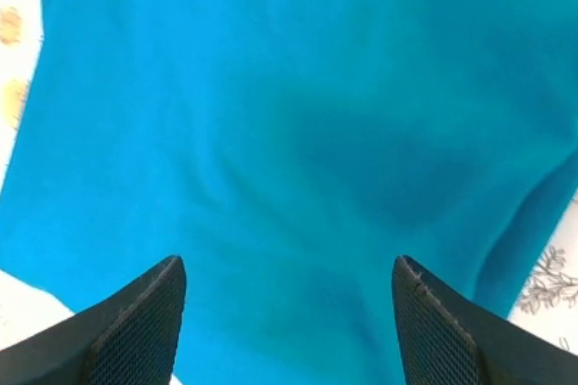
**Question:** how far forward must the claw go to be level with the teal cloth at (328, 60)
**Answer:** 7.4 cm

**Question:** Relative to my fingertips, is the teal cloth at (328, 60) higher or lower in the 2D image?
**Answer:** higher

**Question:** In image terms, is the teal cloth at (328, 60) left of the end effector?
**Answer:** no

